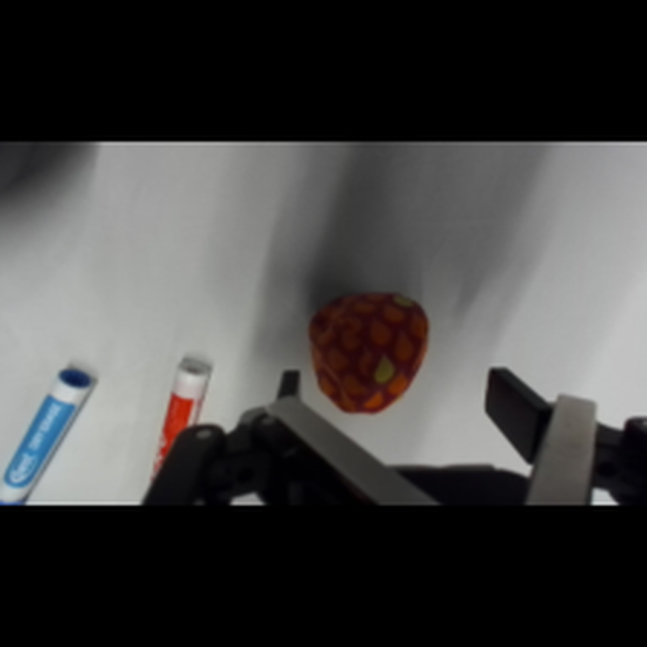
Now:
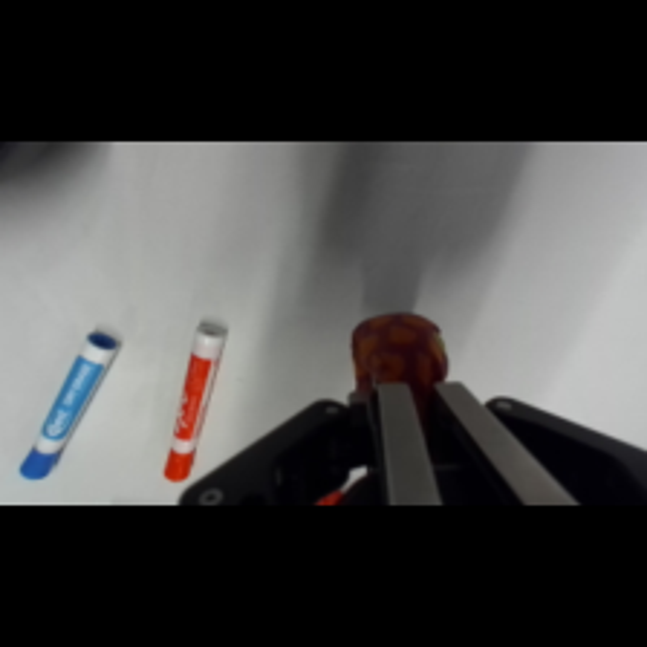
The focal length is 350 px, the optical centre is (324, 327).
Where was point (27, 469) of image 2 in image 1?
out of view
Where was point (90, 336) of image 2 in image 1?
[63, 373]
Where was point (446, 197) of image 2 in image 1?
[442, 231]
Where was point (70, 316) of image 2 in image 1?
[42, 351]
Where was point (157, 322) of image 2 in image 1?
[136, 358]
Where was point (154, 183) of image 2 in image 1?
[137, 213]
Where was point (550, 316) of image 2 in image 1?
[552, 353]
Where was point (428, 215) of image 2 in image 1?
[424, 248]
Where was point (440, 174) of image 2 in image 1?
[436, 207]
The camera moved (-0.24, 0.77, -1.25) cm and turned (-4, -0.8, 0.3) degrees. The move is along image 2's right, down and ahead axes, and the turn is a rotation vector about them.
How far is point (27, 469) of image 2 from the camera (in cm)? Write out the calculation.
In image 1: out of view, so can't triangulate
Depth by eye ~ 23.8 cm
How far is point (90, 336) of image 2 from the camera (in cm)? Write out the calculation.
In image 1: (63, 373)
Lens distortion: small
With the camera's turn undone = (63, 373) rotated by (4, 0.8, -0.3) degrees = (72, 349)
Parallax in x = 72 - 90 = -18 px
Pixels from centre = 72 - 324 = -252 px
Depth = (focal length * move right - pixels from centre * move ahead) / parallax = (350 * (-0.24) - (-252) * (-1.25)) / (-18) = (-84 - 315) / (-18) = -399 / (-18) = 22.2 cm
